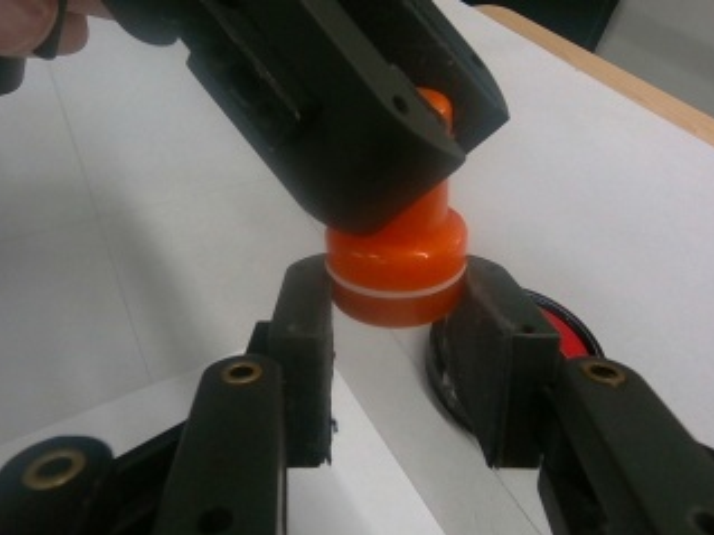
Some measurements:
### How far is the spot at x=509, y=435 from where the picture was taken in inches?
3.0 inches

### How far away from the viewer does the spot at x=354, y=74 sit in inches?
3.2 inches

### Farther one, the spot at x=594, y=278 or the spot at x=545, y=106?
The spot at x=545, y=106

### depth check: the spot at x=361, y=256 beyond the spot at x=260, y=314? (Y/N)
N

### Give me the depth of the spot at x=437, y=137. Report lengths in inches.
3.8 inches

